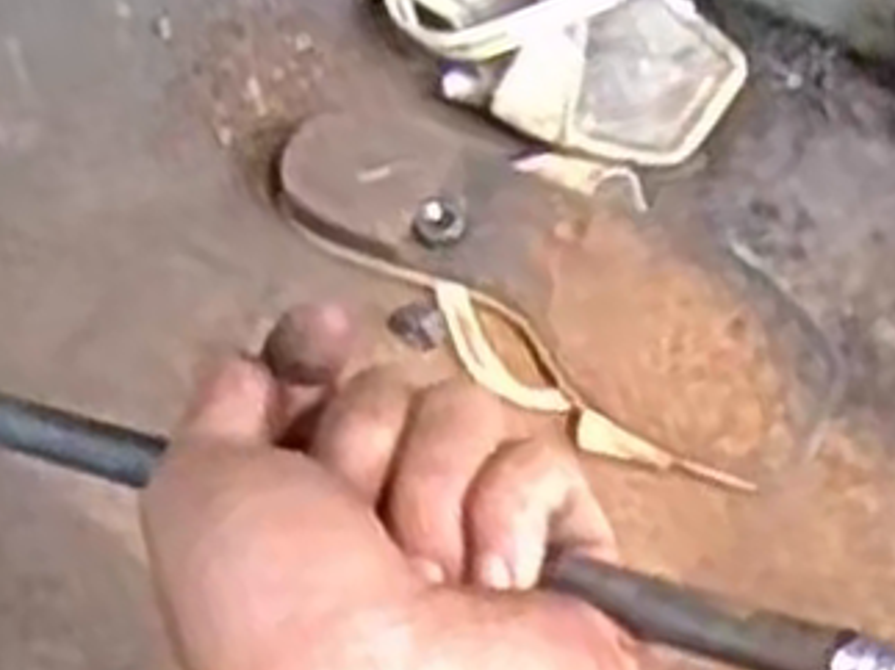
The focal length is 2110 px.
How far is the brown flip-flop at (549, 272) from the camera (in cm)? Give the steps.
Endpoints: (305, 118), (799, 462)
True size ≈ 23.9 cm
Apparent size = sqrt((799 - 305)^2 + (462 - 118)^2) = 602 px
Distance = focal length * true size / apparent size = 2110 * 23.9 / 602 = 83.8 cm
